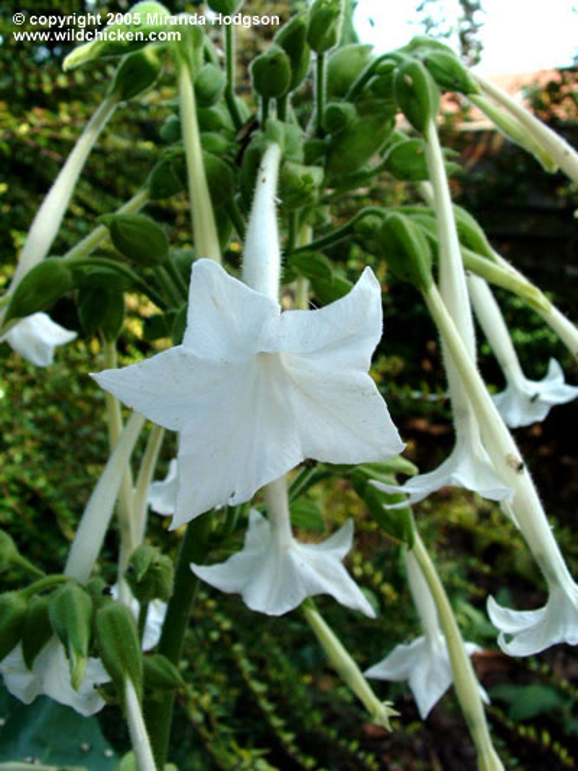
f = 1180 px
[request] Of the green bud at (x=72, y=627) and the long floral tube at (x=101, y=505), which lies nearer to the camera?
[reply] the green bud
[request] Compute the depth of the green stem at (x=177, y=628) in camera coordinates. Report lengths in meters.
[reply] approximately 0.240 m
[request] Work out how far the spot at pixel (x=83, y=567) is from the camera's viewpoint. Report lengths in meters.
[reply] approximately 0.219 m
